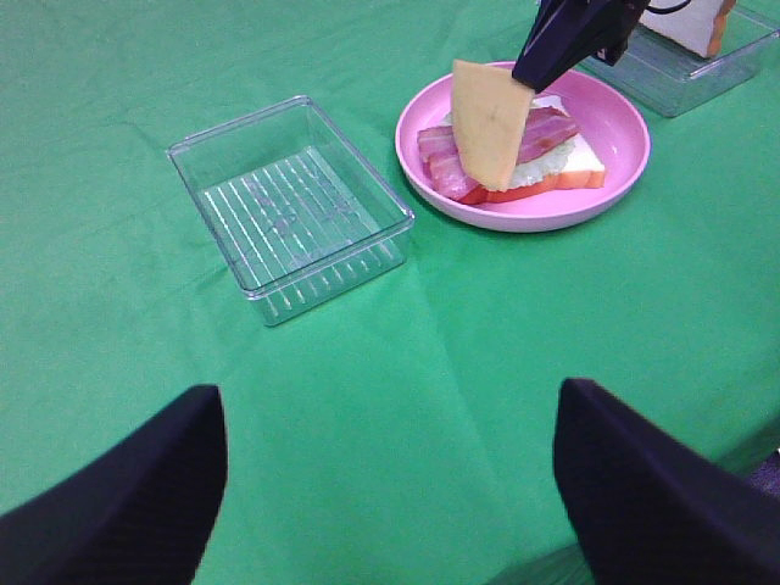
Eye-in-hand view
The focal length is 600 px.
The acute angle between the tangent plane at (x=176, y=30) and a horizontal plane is 0 deg.
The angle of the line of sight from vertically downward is 38 deg.
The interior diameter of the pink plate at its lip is 20.1 centimeters.
